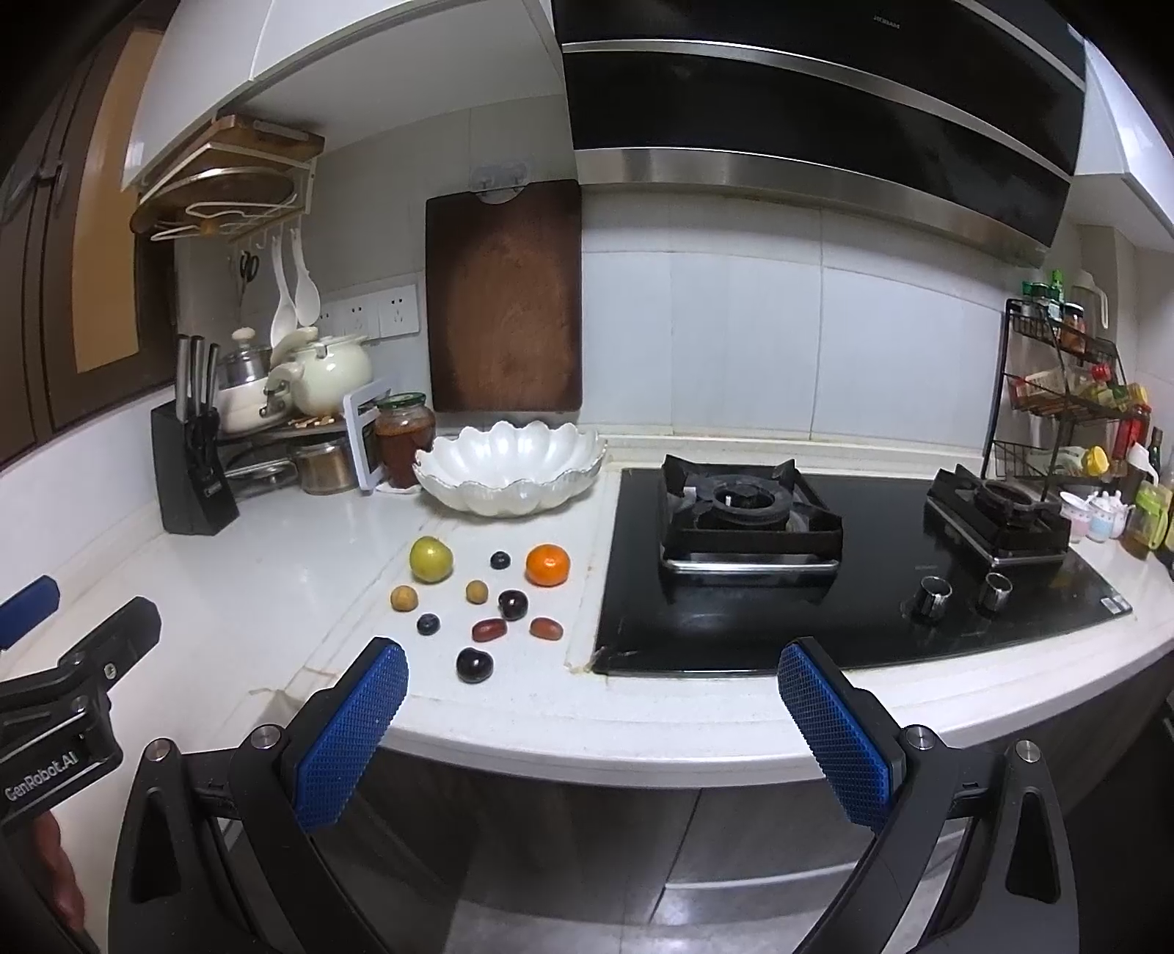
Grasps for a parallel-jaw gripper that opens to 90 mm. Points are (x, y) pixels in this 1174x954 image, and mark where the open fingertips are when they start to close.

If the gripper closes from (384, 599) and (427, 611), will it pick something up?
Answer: Yes

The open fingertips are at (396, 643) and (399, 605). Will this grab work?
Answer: No

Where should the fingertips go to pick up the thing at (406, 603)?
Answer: [[374, 608], [438, 599]]

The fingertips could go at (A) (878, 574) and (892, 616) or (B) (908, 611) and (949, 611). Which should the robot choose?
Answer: B

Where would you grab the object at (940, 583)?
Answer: [[905, 598], [952, 619]]

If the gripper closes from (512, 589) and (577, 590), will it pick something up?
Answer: No

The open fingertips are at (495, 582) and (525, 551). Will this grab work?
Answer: No

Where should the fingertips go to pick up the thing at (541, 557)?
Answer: [[514, 566], [586, 579]]

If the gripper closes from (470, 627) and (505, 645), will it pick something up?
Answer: Yes

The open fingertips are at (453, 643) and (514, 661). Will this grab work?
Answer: No

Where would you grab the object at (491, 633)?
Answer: [[461, 626], [521, 641]]

